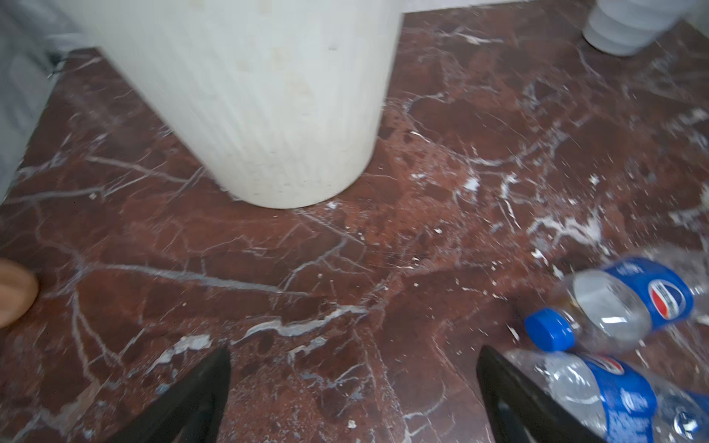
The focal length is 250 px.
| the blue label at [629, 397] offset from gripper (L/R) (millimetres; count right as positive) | 195 |
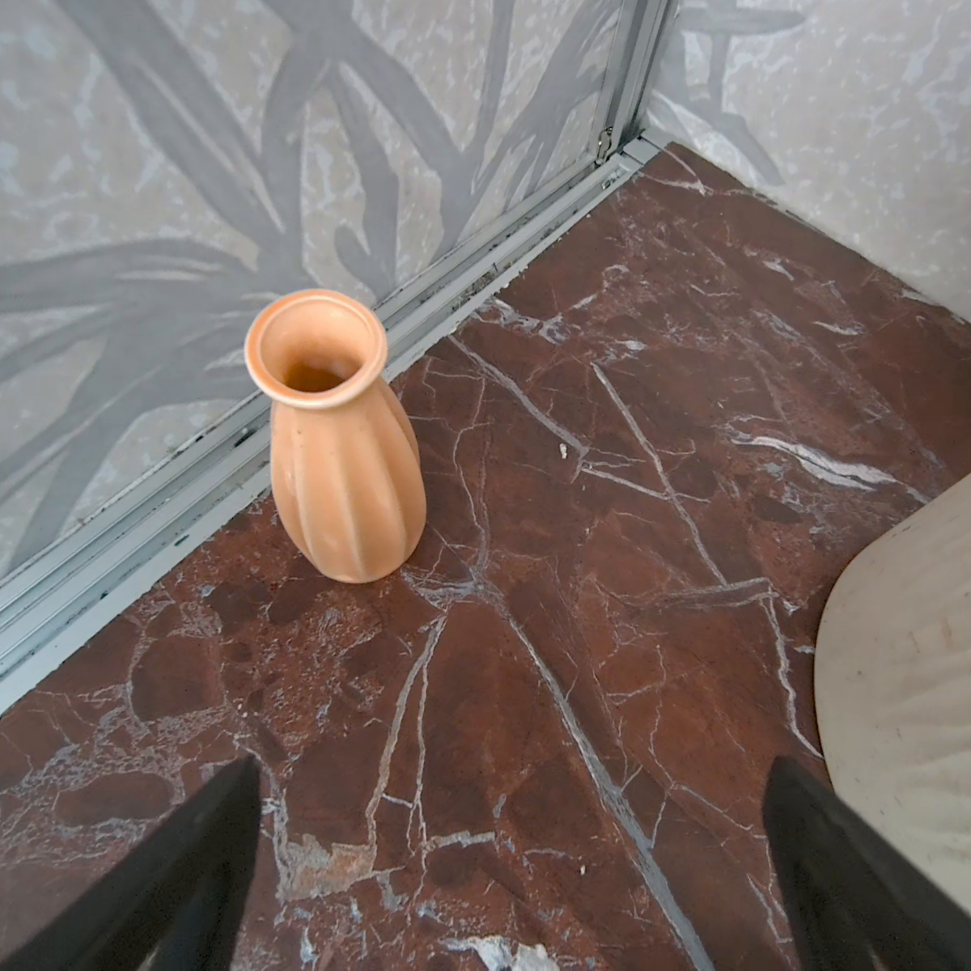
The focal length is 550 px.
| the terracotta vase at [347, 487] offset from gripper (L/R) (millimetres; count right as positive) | -51 |
